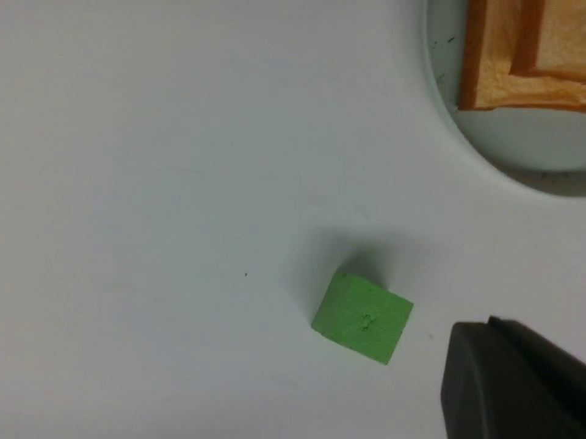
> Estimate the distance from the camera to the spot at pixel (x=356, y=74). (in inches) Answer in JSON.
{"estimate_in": 12.1}
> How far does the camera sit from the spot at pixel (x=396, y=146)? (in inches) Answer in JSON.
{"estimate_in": 12.3}
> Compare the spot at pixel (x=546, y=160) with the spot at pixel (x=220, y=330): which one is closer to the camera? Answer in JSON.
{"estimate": "spot at pixel (x=220, y=330)"}
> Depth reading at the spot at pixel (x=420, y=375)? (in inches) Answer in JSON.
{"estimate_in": 12.2}
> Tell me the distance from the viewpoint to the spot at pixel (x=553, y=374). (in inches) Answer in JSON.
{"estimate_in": 3.6}
